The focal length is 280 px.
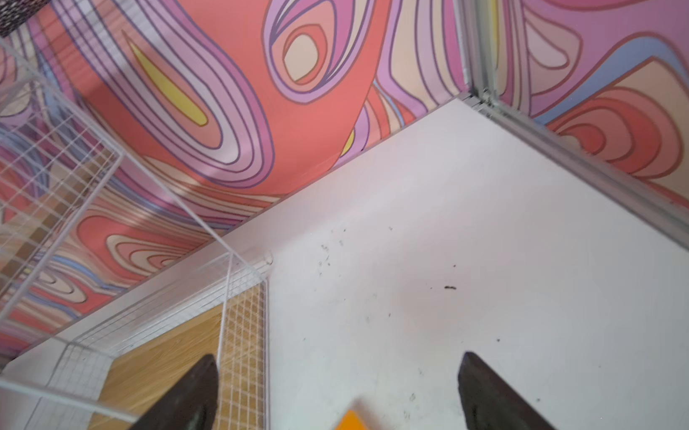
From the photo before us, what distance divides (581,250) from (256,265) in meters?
0.41

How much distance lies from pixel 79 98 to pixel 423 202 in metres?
0.53

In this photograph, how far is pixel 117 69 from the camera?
1.292 ft

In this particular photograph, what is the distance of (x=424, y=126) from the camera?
48.7 centimetres

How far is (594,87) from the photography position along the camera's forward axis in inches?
12.78

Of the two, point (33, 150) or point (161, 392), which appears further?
point (33, 150)

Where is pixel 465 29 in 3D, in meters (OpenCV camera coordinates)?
(0.194, -0.280, 0.452)

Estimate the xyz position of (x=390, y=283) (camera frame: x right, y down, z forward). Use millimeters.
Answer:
(53, 76, 336)

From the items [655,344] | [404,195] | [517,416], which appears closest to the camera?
[517,416]

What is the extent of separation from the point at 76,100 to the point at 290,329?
451mm

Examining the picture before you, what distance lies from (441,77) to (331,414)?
0.51 m

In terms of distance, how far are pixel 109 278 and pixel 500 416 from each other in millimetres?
771

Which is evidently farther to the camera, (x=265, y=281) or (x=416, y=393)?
(x=265, y=281)

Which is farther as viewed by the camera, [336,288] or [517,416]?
[336,288]

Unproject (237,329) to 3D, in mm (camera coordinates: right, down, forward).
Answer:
(-144, 144, 375)

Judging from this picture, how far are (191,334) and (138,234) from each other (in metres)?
0.28

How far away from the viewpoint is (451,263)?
319 millimetres

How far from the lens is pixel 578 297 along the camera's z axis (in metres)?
0.25

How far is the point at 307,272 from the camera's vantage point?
15.79 inches

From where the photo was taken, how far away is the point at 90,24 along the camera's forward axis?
359 millimetres

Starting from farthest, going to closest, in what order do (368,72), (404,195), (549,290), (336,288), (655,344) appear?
(368,72) > (404,195) > (336,288) > (549,290) > (655,344)

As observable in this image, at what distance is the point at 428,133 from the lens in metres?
0.47

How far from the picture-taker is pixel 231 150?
500mm
